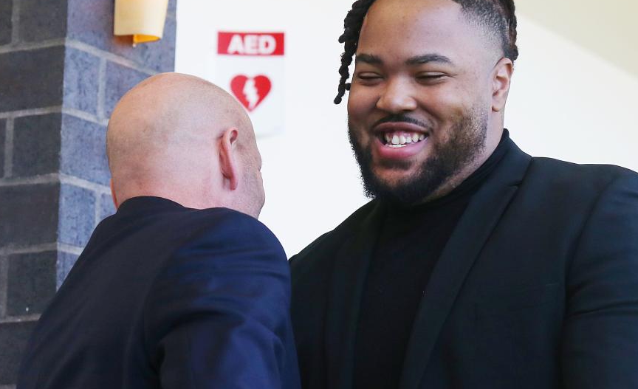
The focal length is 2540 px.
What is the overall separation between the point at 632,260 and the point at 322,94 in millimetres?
5976

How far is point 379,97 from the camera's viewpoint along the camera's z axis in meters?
3.36

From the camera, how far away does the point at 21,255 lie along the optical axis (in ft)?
15.4

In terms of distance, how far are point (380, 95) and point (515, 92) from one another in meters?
7.37

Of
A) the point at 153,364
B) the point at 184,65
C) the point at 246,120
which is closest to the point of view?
the point at 153,364

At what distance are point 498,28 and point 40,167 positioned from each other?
1.45 metres

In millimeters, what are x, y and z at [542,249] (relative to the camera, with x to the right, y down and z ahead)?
(273, 67, 3110)

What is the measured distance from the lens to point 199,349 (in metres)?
2.78

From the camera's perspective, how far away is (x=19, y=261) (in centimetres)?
470

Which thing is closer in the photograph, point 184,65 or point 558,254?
point 558,254

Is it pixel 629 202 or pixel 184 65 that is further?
pixel 184 65

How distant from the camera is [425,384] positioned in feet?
10.2

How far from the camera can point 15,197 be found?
15.6 feet

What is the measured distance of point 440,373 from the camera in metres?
3.11

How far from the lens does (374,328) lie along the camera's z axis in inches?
131

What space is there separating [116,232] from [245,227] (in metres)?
0.22

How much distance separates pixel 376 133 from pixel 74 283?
46cm

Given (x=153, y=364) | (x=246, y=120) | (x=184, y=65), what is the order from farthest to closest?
(x=184, y=65), (x=246, y=120), (x=153, y=364)

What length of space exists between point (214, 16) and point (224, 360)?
5602 millimetres

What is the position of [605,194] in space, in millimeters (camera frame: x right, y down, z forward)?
(351, 0, 3115)

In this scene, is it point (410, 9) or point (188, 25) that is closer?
point (410, 9)

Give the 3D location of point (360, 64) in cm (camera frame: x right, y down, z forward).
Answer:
(6, -18, 345)

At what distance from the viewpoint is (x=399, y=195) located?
134 inches
